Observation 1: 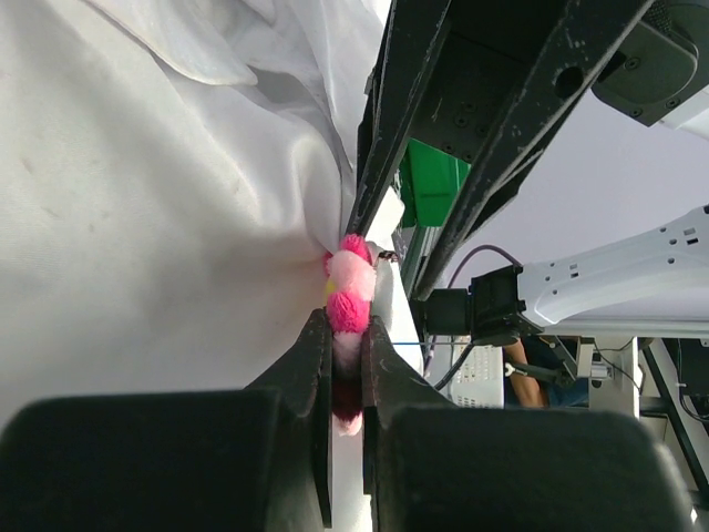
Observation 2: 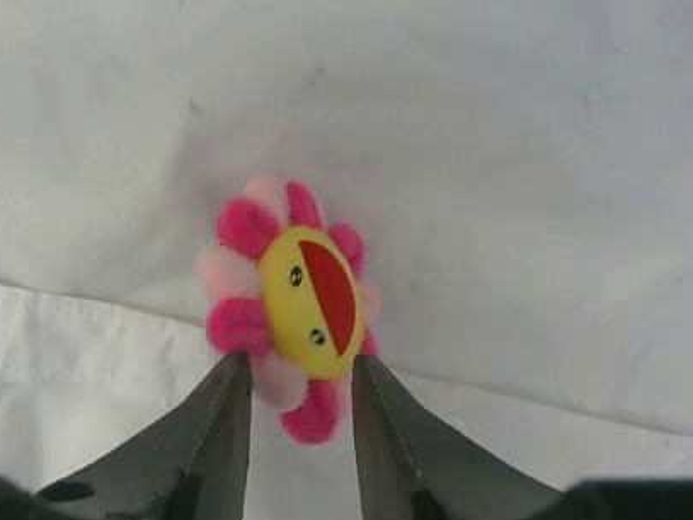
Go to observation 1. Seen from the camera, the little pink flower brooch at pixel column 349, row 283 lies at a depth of 0.138 m.
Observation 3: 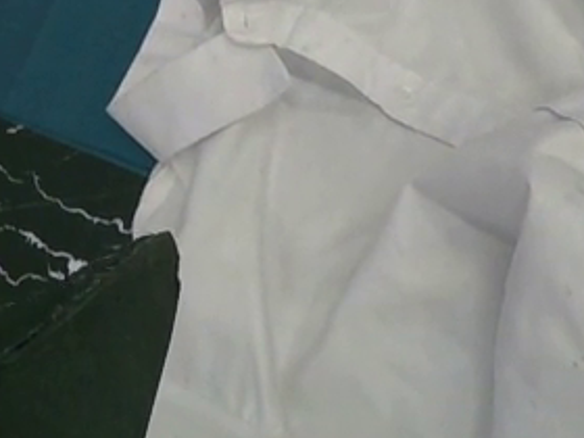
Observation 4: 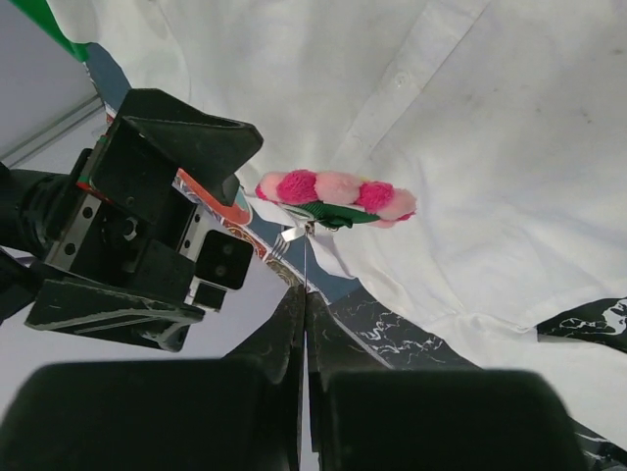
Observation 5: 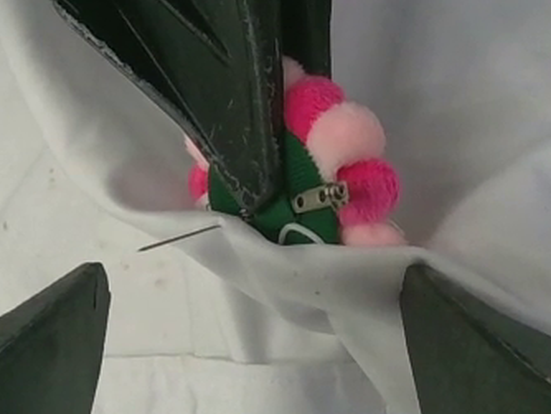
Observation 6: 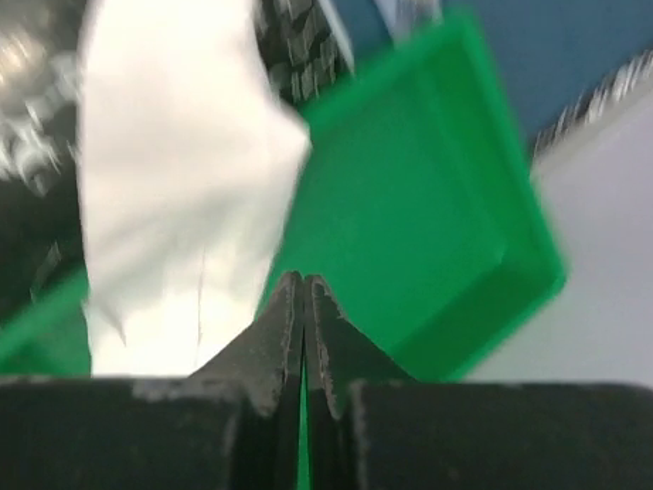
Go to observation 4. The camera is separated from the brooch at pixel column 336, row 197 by 0.136 m.
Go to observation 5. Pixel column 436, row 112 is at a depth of 0.192 m.
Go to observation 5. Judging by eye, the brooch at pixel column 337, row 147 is 0.143 m from the camera.
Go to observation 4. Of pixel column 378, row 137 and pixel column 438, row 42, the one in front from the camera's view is pixel column 438, row 42.
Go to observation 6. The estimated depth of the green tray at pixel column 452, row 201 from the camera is 0.458 m.
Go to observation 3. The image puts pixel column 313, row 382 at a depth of 0.409 m.
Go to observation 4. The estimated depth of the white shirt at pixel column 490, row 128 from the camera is 0.238 m.
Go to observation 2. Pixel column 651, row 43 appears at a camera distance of 0.211 m.
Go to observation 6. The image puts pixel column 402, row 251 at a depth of 0.453 m.
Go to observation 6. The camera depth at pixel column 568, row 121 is 0.483 m.
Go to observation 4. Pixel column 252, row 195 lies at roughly 0.503 m from the camera.
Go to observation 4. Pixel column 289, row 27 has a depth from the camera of 0.291 m.
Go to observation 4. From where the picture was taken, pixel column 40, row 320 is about 0.157 m away.
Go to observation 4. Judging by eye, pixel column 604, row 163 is 0.206 m from the camera.
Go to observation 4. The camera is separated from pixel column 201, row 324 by 0.735 m.
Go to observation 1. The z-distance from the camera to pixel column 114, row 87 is 0.120 m.
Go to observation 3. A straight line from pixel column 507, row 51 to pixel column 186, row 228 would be 0.191 m long.
